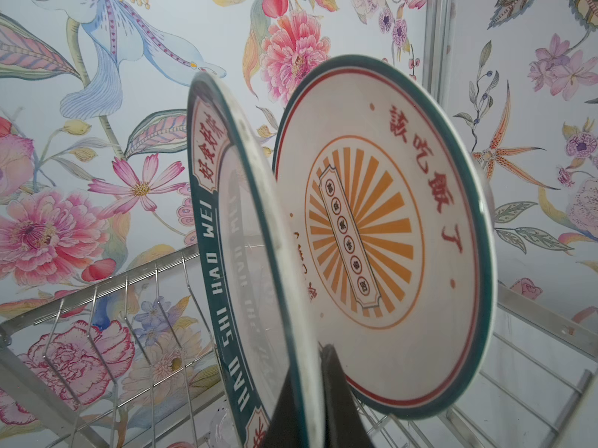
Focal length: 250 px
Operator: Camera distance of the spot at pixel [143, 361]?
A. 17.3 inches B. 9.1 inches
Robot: A
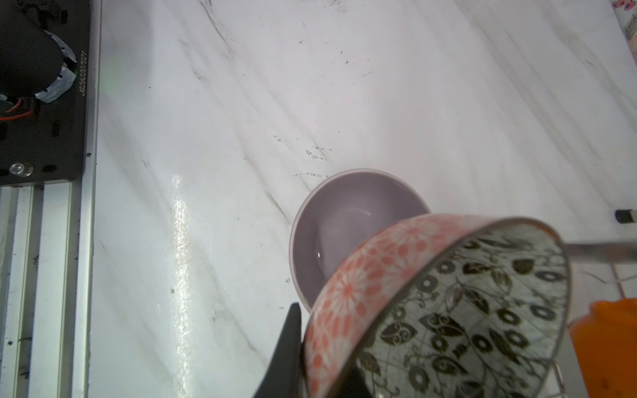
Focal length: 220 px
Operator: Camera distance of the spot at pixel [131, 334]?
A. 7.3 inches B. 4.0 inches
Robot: A
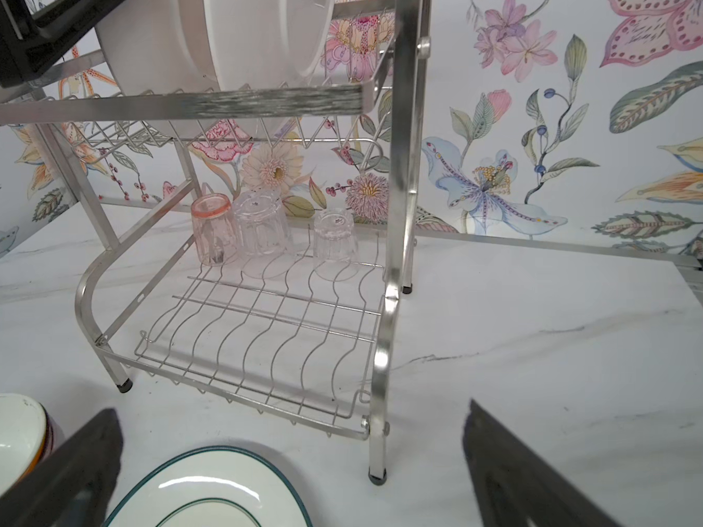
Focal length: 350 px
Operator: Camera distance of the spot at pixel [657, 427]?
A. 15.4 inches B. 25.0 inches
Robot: A
